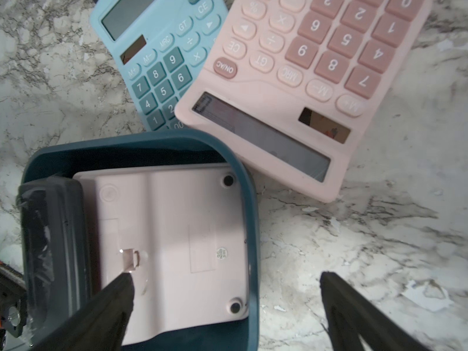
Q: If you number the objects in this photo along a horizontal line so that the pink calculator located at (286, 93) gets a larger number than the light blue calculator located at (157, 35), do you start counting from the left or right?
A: Left
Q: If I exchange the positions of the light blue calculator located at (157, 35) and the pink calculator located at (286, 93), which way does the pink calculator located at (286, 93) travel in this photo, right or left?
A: Left
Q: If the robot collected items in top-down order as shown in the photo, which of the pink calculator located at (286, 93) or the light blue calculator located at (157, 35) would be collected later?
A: The pink calculator
